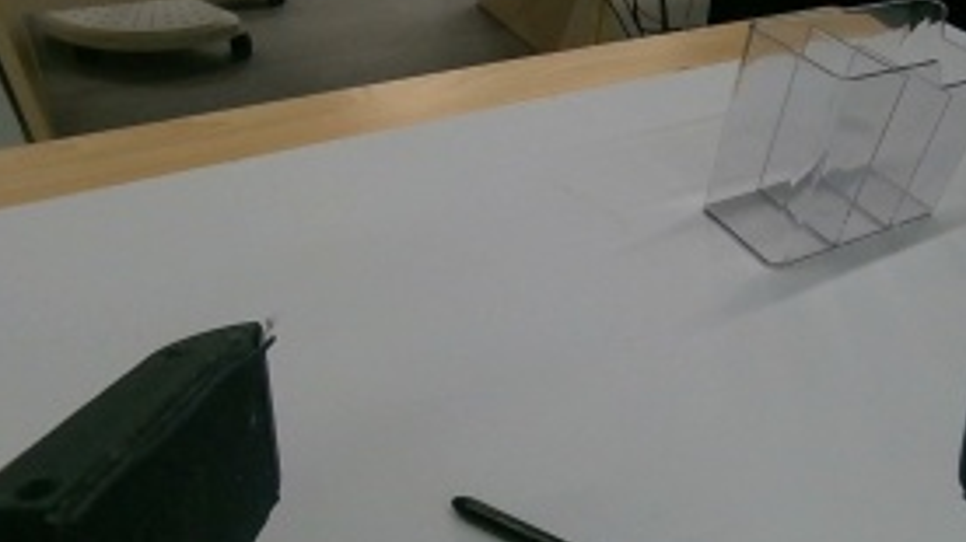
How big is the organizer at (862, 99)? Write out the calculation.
Physical size: about 13.7 cm
Edge pixels: (820, 249), (891, 1)
Size in the image = sqrt((891 - 820)^2 + (249 - 1)^2) = 258 px
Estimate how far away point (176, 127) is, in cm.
46.0
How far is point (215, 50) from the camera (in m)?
1.82
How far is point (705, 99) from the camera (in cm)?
50.8
